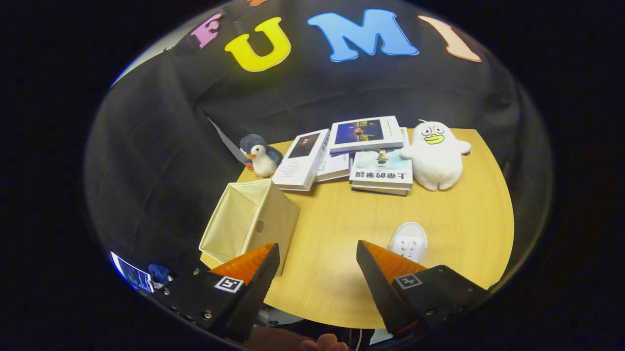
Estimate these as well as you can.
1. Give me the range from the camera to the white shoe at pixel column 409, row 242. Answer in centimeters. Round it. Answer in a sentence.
The range from the camera to the white shoe at pixel column 409, row 242 is 28 centimeters.
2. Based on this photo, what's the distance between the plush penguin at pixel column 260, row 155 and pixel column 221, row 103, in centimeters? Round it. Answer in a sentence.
The Euclidean distance from the plush penguin at pixel column 260, row 155 to pixel column 221, row 103 measures 65 centimeters.
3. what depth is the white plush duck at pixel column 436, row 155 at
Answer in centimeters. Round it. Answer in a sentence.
The white plush duck at pixel column 436, row 155 has a depth from the camera of 30 centimeters.
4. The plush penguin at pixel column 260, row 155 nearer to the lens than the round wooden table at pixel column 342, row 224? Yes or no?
No
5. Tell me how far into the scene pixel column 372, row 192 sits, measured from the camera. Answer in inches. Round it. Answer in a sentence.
The camera is separated from pixel column 372, row 192 by 18 inches.
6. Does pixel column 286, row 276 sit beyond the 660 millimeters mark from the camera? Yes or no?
No
